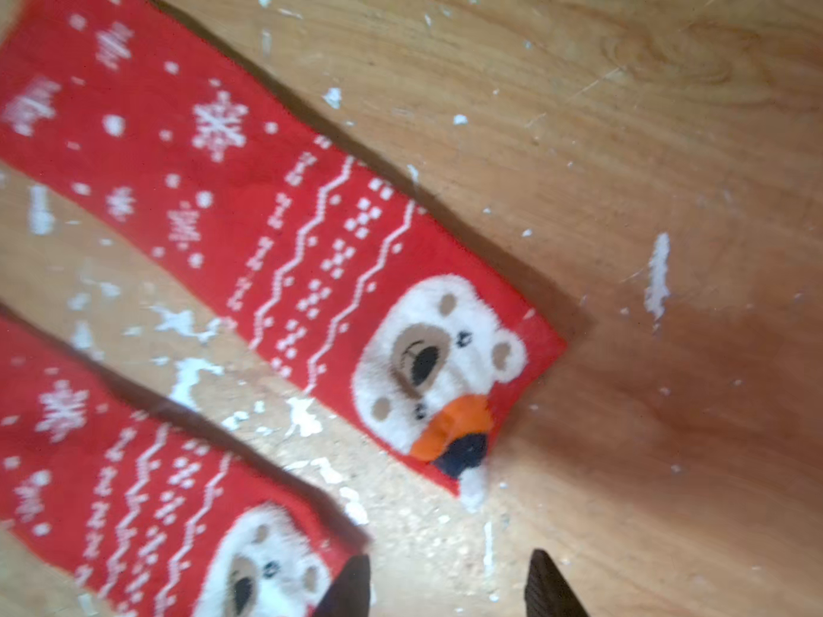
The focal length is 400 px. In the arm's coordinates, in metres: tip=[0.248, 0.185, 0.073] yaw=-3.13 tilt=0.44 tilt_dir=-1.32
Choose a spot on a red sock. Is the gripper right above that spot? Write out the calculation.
Red sock: pixel (108, 102)
Spot straight below the gripper: (468, 492)
Error right in the image ≈ -0.146 m
Error up in the image ≈ 0.141 m
Image right, in the arm's axes = (cos(yaw), sin(yaw)) = (cos(-3.13), sin(-3.13)) = (-1.000, -0.012)
Image up, in the arm's axes = (-sin(yaw), cos(yaw)) = (0.012, -1.000)
Move = error right × image right + error up × image up = -0.146 × (-1.000, -0.012) + 0.141 × (0.012, -1.000) = (0.148, -0.139) m
New position = tip + move = (0.248, 0.185) + (0.148, -0.139) = (0.396, 0.046) m
Length of the move = √(0.148² + (-0.139)²) = 0.203 m
Lined up (within 0.02 m)? 0.203 ≥ 0.02, so no
